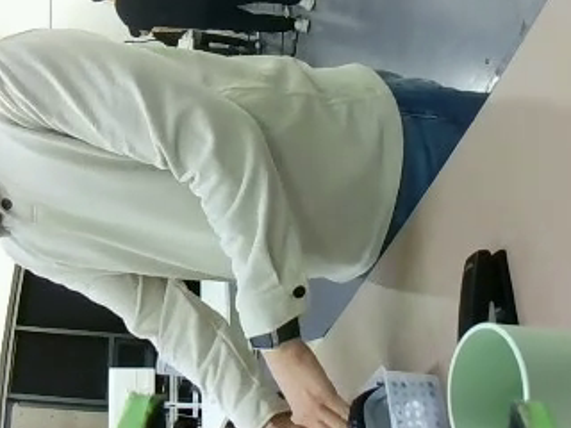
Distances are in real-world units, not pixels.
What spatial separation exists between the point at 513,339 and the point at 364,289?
25.00 inches

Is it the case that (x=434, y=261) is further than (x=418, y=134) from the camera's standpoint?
No

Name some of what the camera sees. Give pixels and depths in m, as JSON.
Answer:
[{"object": "black stapler", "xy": [488, 289], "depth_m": 0.586}, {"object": "pale green cup", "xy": [564, 393], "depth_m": 0.325}]

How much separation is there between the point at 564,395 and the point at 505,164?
343mm

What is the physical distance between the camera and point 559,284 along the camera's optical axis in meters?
0.53

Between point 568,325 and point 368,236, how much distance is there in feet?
1.47

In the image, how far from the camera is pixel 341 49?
377.5 cm

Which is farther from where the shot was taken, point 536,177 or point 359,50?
point 359,50

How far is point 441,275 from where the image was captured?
2.436ft

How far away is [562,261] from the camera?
1.736 ft

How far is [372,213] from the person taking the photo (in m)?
0.92

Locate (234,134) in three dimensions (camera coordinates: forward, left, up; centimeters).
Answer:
(76.8, 6.1, 9.5)

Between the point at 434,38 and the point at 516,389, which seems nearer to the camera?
the point at 516,389

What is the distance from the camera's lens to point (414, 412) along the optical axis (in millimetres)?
680

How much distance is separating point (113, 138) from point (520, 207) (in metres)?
0.48

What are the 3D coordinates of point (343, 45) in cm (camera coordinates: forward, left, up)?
(374.0, -34.4, 100.7)

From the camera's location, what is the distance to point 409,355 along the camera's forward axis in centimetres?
80.7

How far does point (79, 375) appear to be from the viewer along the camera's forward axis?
5.50 m
